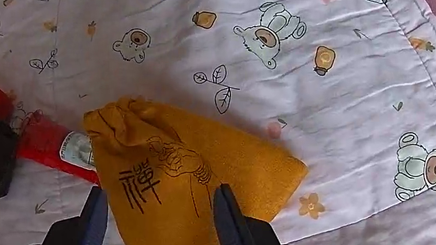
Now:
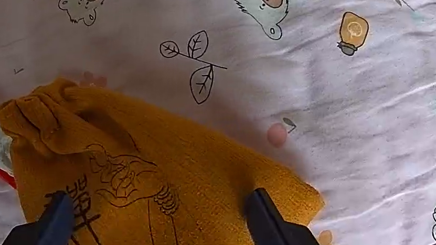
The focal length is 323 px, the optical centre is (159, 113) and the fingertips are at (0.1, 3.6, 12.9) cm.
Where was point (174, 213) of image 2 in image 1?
[207, 182]
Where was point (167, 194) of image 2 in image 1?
[202, 170]
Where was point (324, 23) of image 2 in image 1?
[305, 55]
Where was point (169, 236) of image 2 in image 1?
[204, 198]
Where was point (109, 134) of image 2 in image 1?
[163, 130]
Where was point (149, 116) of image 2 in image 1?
[189, 120]
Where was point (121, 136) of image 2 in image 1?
[171, 132]
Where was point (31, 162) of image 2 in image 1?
[108, 152]
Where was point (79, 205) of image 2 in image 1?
[144, 176]
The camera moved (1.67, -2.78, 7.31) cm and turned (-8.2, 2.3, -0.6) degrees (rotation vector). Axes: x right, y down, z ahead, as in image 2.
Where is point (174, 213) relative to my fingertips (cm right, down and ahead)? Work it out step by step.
In image 1: (207, 182)
Lens distortion: small
With the camera's turn undone = (207, 182) rotated by (8.2, -2.3, 0.6) degrees = (193, 135)
Disparity in y = 135 - 213 = -78 px
Pixels from centre = 135 - 113 = 22 px
Depth = (focal length * move down - pixels from centre * move ahead) / disparity = (323 * (-2.78) - 22 * 7.31) / (-78) = (-897.94 - 160.82) / (-78) = -1058.76 / (-78) = 13.6 cm
Right of the camera: about 0.6 cm
Down from the camera: about 4.4 cm
Offset = (right, down, depth) - fingertips = (0.6, 4.4, 13.6) - (0.1, 3.6, 12.9) = (0.5, 0.8, 0.7) cm
Would the fingertips close on that exact spot? yes
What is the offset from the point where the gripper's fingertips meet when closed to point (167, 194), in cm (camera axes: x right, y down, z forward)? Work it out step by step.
In image 1: (202, 170)
Lens distortion: small
With the camera's turn undone = (202, 170) rotated by (8.2, -2.3, 0.6) degrees = (188, 123)
Disparity in y = 123 - 194 = -71 px
Pixels from centre = 123 - 113 = 10 px
Depth = (focal length * move down - pixels from centre * move ahead) / disparity = (323 * (-2.78) - 10 * 7.31) / (-71) = (-897.94 - 73.1) / (-71) = -971.04 / (-71) = 13.7 cm
Right of the camera = (x - centre x) * depth / focal length = (167 - 159) * 13.7 / 323 = 0.3 cm
Down from the camera = (y - centre y) * depth / focal length = (194 - 113) * 13.7 / 323 = 3.4 cm
Offset = (right, down, depth) - fingertips = (0.3, 3.4, 13.7) - (0.1, 3.6, 12.9) = (0.2, -0.2, 0.8) cm
Would the fingertips close on that exact spot? maybe
